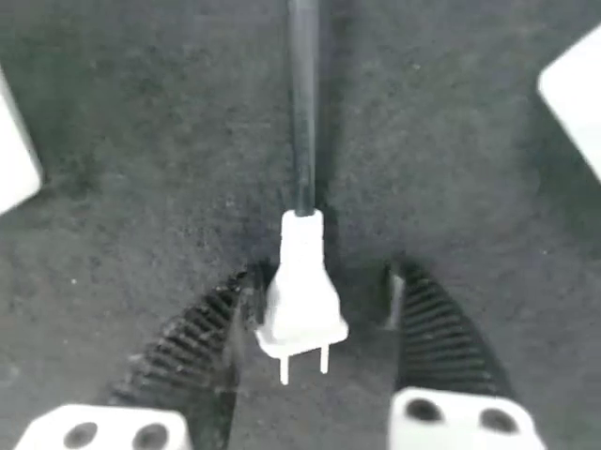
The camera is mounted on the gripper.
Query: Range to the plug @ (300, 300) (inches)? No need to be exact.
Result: Approximately 4 in
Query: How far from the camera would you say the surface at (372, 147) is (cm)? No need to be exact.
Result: Approximately 10 cm
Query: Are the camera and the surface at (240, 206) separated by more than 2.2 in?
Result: Yep
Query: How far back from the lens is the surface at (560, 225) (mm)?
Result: Approximately 102 mm
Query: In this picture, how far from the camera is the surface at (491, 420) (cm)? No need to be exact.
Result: Approximately 7 cm
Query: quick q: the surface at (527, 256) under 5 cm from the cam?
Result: Nope
